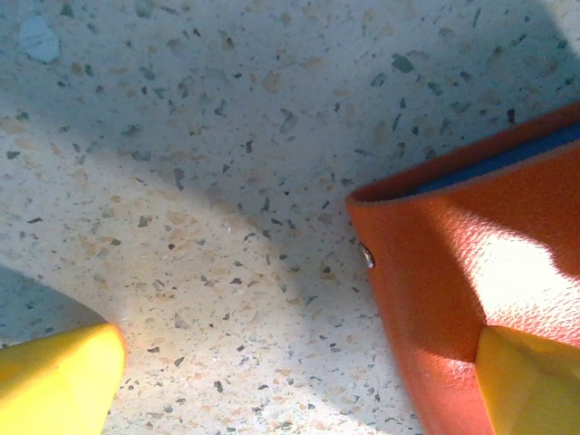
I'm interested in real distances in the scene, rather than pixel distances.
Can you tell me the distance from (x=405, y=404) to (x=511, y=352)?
4.5cm

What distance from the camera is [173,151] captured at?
0.077 m

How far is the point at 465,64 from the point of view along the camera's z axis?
7.6cm

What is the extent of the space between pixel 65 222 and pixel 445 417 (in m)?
0.114

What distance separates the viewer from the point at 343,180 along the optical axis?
83mm

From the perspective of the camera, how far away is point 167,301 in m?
0.090

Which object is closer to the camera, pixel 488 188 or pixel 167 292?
pixel 488 188

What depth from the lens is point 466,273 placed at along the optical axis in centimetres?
7.8

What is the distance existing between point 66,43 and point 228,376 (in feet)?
0.296

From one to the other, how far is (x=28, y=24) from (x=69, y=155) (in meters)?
0.025

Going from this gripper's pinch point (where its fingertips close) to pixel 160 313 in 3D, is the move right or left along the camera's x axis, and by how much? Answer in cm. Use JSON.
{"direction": "left", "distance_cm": 3.5}

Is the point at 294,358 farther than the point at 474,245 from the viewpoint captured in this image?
Yes

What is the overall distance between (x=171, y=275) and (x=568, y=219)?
0.298 feet

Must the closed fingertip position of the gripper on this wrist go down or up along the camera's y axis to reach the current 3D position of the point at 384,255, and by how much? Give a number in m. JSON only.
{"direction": "up", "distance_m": 0.026}

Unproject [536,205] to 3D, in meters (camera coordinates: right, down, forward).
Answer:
(0.051, -0.002, 0.072)

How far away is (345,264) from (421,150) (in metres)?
0.033

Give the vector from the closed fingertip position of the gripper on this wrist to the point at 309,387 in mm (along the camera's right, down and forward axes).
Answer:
(5, 17, 12)

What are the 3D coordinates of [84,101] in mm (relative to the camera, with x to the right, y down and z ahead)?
(-42, -24, 72)

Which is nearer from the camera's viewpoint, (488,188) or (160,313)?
(488,188)

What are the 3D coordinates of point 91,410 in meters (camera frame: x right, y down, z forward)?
(-0.046, 0.045, 0.081)

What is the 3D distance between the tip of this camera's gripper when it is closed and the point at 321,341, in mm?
10

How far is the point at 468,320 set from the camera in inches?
3.32

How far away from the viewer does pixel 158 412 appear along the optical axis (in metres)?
0.104

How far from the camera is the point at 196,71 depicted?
0.236ft

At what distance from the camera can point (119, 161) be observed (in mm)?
77
